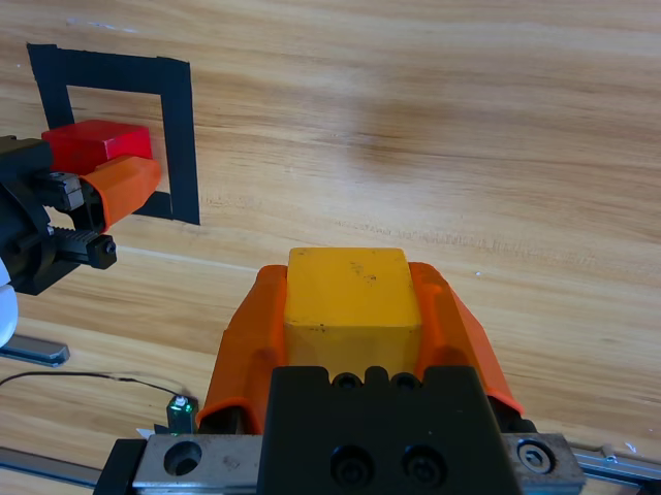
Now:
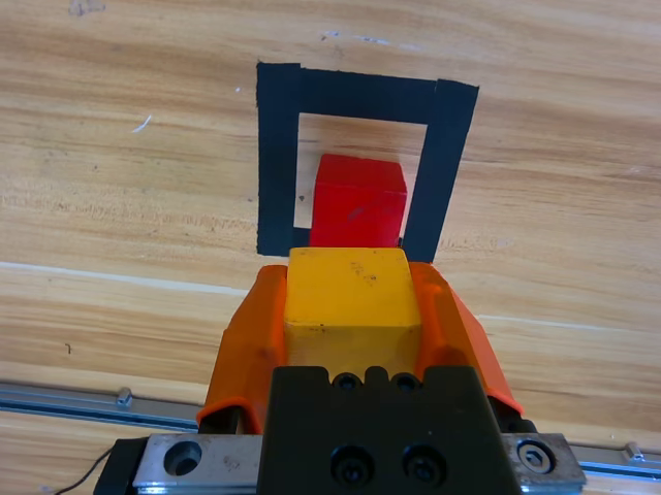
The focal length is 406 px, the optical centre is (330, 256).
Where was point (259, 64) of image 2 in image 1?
[28, 45]
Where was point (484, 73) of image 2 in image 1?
[190, 51]
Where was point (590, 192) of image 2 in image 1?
[306, 154]
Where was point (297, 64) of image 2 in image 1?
[54, 45]
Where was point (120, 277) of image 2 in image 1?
out of view
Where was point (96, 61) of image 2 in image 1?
out of view
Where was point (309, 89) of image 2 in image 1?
[68, 65]
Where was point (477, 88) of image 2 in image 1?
[188, 63]
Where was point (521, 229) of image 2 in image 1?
[260, 188]
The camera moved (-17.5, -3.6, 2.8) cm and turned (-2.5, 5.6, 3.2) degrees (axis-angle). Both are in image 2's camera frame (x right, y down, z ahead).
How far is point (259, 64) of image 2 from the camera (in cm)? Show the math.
Same point in image 1: (28, 45)
Lens distortion: small
Corrected for the turn = (28, 45) rotated by (2.5, -5.6, -3.2) degrees = (-61, 23)
Shift in x = -61 - 259 = -320 px
Pixels from centre = -61 - 330 = -391 px
Depth = (focal length × move right - pixels from centre × move ahead) / shift = (406 × (-17.5) - (-391) × 2.8) / (-320) = (-7105 - (-1094.8)) / (-320) = -6010.2 / (-320) = 18.8 cm
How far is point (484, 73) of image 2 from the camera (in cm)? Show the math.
Same point in image 1: (190, 51)
Lens distortion: small
Corrected for the turn = (190, 51) rotated by (2.5, -5.6, -3.2) degrees = (127, 29)
Shift in x = 127 - 484 = -357 px
Pixels from centre = 127 - 330 = -203 px
Depth = (focal length × move right - pixels from centre × move ahead) / shift = (406 × (-17.5) - (-203) × 2.8) / (-357) = (-7105 - (-568.4)) / (-357) = -6536.6 / (-357) = 18.3 cm
